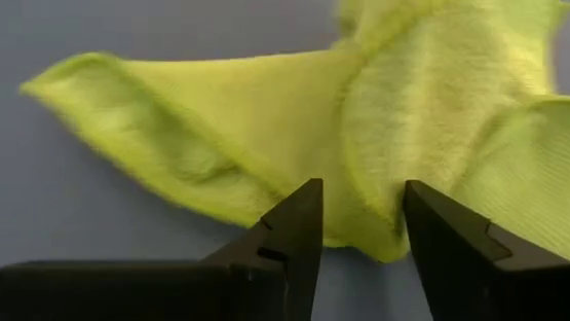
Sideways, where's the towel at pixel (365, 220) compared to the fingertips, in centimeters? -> 0.2cm right
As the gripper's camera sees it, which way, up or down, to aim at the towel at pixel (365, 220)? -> down
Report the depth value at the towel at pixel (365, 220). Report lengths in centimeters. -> 11.5cm
